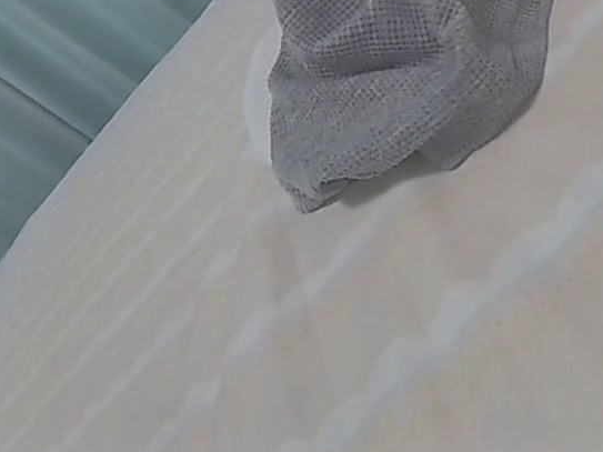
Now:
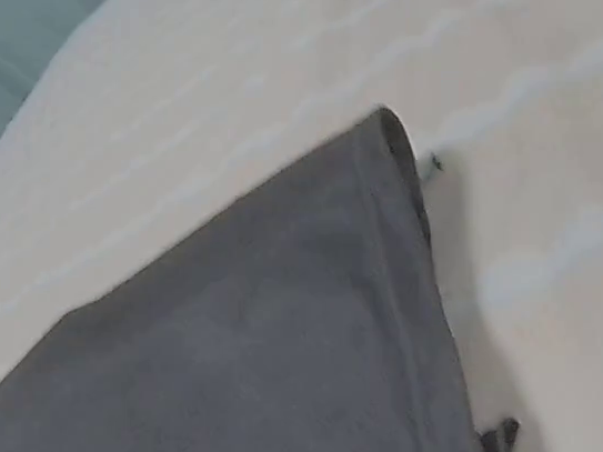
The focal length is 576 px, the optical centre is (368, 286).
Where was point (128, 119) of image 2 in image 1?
[60, 431]
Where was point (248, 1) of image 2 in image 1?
[164, 255]
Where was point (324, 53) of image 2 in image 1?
[287, 360]
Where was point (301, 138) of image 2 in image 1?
out of view
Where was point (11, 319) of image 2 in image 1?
out of view
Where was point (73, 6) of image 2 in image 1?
out of view
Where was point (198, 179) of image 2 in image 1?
out of view
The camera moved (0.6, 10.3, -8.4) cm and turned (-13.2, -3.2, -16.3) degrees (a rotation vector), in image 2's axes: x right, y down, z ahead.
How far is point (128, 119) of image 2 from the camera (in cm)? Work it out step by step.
In image 1: (60, 431)
Lens distortion: too large to triangulate
Depth: about 49.2 cm
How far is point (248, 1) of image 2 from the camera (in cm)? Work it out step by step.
In image 1: (164, 255)
Lens distortion: too large to triangulate
Depth: about 48.8 cm
